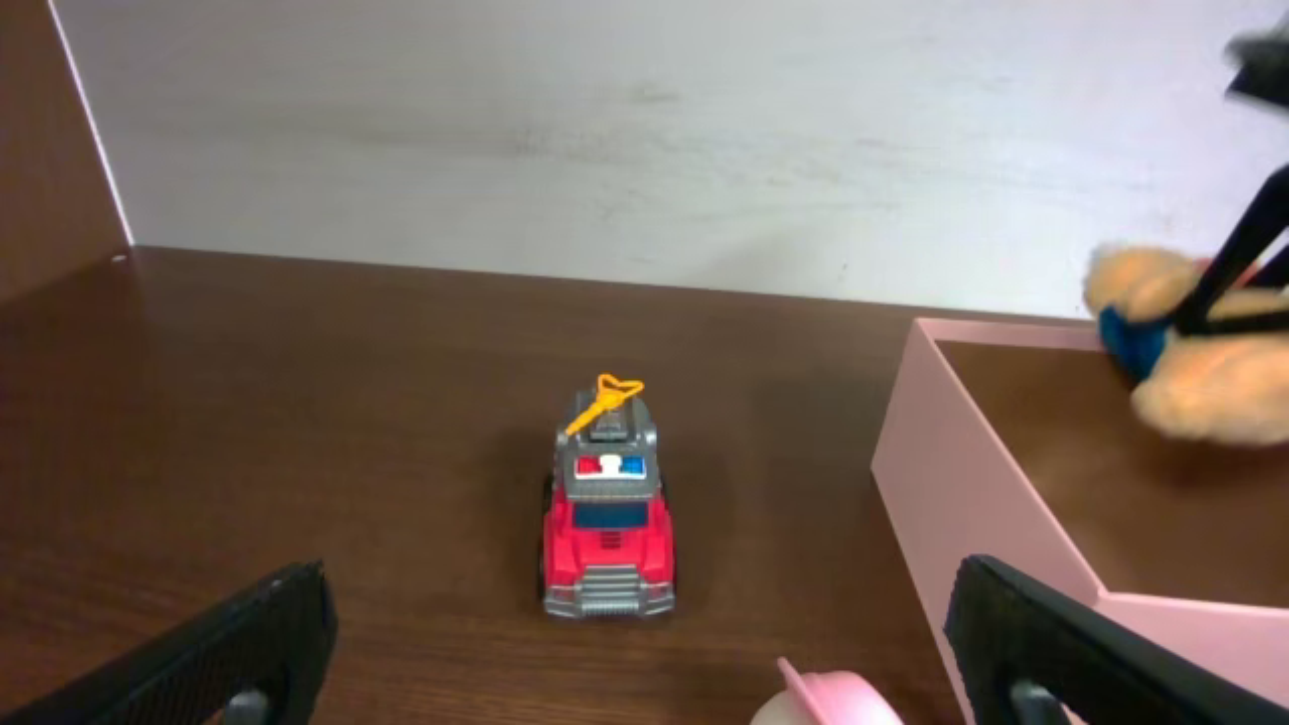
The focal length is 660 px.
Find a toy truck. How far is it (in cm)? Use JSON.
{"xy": [607, 570], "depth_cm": 27.8}
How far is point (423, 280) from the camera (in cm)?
61.5
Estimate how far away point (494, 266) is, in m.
0.643
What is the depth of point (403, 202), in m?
0.618
